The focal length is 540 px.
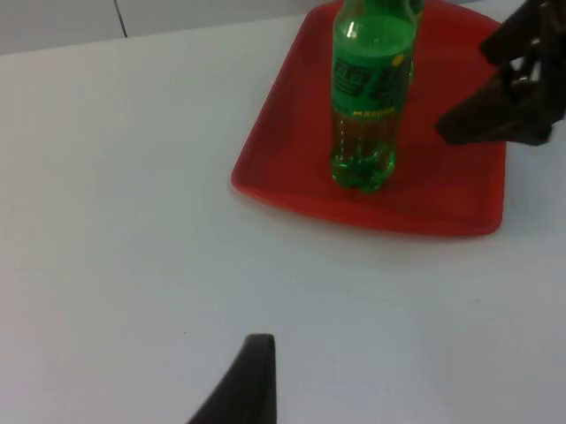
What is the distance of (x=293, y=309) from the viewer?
447 mm

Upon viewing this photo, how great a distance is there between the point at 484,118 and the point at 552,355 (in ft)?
0.615

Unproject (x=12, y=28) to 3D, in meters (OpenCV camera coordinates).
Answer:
(-0.336, -0.238, 0.672)

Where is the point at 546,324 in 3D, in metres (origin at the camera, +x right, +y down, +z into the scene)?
(0.204, 0.081, 0.432)

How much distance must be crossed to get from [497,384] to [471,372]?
19 millimetres

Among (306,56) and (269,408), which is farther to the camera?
(306,56)

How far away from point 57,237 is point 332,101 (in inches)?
11.05

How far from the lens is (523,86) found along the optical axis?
0.341 metres

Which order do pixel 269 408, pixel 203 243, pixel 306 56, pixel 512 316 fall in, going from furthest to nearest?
pixel 306 56, pixel 203 243, pixel 512 316, pixel 269 408

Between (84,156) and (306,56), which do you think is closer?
(84,156)

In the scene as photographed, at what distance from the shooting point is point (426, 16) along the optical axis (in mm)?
679

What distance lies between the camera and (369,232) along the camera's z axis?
496 millimetres

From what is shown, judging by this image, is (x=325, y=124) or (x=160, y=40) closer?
(x=325, y=124)

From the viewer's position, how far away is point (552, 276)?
0.459 meters

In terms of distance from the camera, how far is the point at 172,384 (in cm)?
41.0

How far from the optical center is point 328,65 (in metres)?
0.655

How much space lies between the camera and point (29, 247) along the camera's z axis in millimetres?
498

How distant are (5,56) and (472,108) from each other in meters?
0.598

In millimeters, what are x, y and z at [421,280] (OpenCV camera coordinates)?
(114, 50, 462)

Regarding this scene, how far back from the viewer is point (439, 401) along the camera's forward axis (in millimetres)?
395

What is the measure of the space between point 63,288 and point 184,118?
0.235 m

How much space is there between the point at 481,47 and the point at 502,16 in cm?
33.5

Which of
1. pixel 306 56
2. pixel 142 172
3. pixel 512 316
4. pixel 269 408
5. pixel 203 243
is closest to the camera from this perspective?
pixel 269 408
